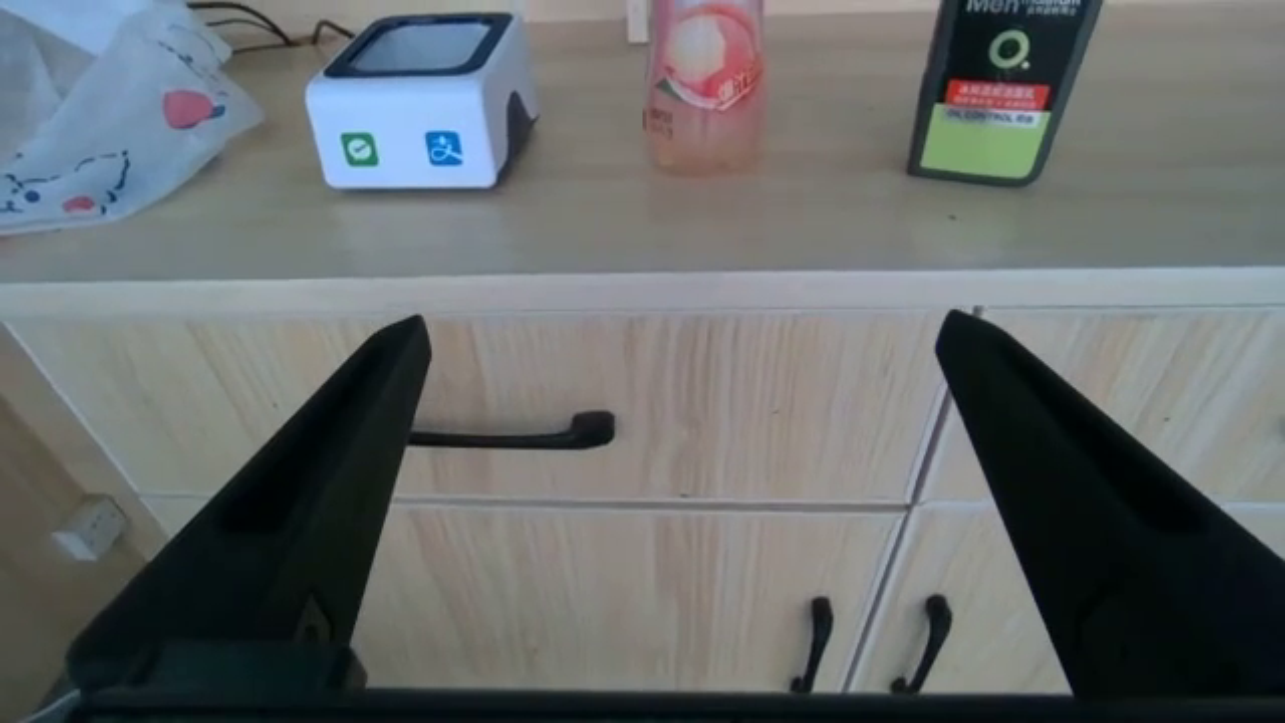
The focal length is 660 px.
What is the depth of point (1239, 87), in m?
0.47
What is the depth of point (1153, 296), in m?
0.30
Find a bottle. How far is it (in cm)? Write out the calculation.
Pixel: (707, 103)
Edge pixels: (647, 88), (763, 88)
Size in pixels = 763 - 647 = 116 px
True size ~ 5.9 cm
Depth = focal length * true size / size in pixels = 660 * 5.9 / 116 = 33.6 cm
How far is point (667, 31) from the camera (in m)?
0.31
